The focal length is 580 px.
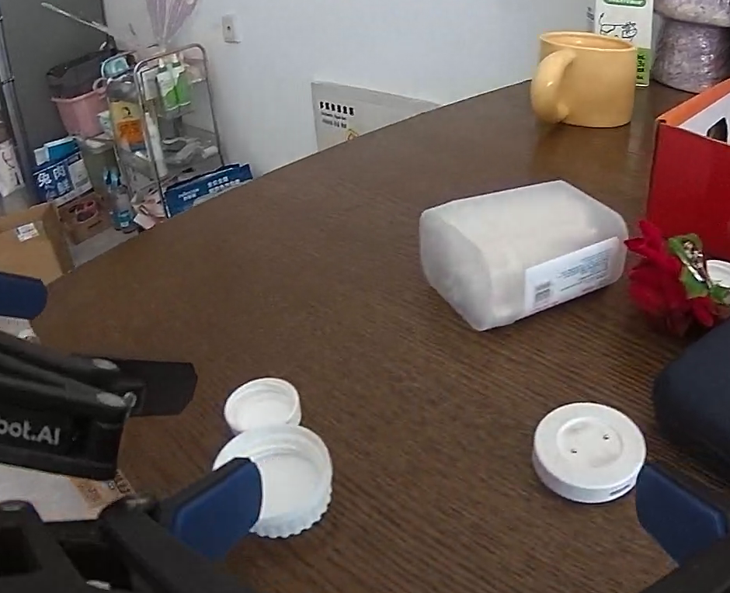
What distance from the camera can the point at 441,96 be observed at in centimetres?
107.5

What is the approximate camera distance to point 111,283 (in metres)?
0.34

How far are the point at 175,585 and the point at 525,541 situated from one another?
0.447ft

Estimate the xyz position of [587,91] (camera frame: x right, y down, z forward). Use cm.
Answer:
(19.2, -18.6, 46.5)

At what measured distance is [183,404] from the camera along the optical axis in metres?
0.18

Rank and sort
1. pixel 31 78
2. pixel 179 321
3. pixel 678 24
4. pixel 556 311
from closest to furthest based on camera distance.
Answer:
pixel 556 311
pixel 179 321
pixel 678 24
pixel 31 78

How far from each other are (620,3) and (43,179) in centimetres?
241.7

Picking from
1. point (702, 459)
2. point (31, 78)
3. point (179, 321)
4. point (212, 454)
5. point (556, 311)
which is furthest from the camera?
point (31, 78)

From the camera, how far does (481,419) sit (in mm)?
216

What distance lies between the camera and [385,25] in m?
1.10

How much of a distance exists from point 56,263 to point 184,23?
0.90m

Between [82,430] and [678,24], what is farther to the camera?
[678,24]

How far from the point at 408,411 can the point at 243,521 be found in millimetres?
118

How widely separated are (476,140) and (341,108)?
908 mm

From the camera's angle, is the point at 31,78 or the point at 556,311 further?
the point at 31,78

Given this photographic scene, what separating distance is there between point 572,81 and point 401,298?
30.7cm

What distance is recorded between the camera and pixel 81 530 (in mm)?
80

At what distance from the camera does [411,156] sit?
0.45 m

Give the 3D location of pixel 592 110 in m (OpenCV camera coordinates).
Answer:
(0.201, -0.172, 0.476)

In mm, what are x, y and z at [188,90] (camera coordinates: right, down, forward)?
(-538, -609, 1590)

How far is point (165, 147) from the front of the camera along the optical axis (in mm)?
1781

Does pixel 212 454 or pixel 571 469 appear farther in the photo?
pixel 212 454

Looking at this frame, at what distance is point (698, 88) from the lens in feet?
1.95
